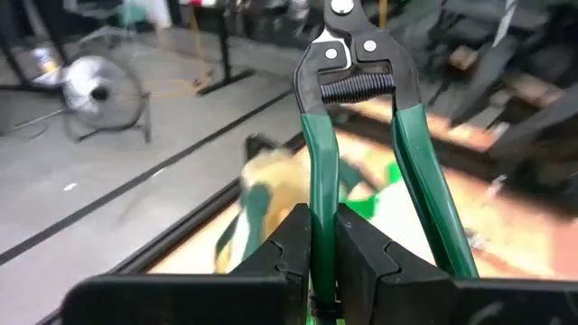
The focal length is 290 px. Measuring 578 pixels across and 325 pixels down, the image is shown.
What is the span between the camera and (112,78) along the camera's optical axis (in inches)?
76.06

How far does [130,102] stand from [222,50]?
1.13m

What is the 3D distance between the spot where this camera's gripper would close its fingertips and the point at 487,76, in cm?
24.0

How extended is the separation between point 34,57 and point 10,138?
3.803 feet

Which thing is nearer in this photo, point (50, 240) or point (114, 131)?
point (50, 240)

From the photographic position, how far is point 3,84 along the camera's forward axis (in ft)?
8.51

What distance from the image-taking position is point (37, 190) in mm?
1684

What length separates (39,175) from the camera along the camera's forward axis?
1787 millimetres

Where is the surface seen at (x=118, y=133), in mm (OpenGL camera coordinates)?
(-1303, 242, -2185)

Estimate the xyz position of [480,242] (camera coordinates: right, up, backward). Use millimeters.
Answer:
(234, -96, -361)

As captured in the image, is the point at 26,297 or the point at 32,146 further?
the point at 32,146

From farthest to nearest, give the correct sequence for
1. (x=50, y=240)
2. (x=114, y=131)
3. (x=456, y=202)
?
1. (x=114, y=131)
2. (x=50, y=240)
3. (x=456, y=202)

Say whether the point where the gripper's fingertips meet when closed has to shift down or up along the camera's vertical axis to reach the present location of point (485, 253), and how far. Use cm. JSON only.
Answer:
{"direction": "down", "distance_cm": 8.8}

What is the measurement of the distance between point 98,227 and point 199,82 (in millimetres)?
1873

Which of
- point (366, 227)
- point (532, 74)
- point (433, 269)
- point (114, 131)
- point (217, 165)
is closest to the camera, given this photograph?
point (433, 269)

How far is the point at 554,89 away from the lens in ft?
0.81

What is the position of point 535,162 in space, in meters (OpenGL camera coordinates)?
(0.364, 0.005, -0.432)

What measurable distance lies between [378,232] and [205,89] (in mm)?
2948

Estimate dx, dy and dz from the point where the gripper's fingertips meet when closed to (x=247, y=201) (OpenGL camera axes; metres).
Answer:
(-0.048, -0.012, -0.141)

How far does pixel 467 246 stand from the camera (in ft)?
0.31

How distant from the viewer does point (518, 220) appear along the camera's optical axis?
402mm

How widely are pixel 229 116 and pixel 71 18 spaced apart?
266.9cm

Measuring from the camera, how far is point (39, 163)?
1.88m

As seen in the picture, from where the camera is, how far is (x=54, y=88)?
2557 mm

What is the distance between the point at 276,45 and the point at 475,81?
151.95 inches

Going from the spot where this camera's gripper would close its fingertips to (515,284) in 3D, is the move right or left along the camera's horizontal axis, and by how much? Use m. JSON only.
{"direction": "right", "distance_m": 0.017}

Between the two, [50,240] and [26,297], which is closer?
[26,297]
